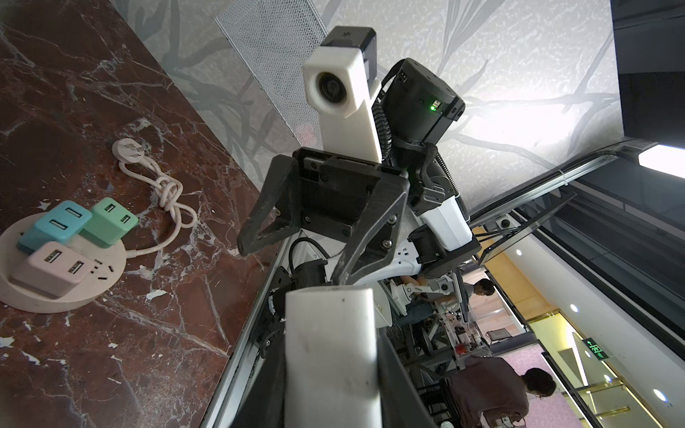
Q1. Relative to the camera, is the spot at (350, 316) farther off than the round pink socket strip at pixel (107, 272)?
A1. No

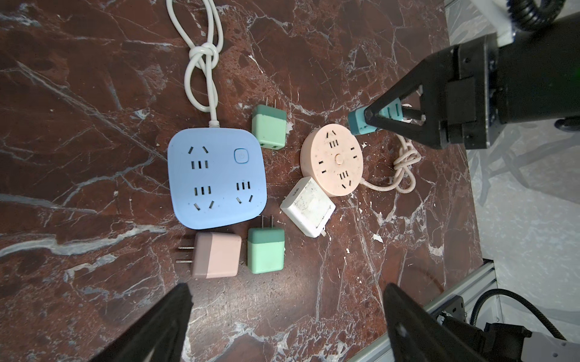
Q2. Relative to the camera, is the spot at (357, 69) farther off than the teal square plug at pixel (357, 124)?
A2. Yes

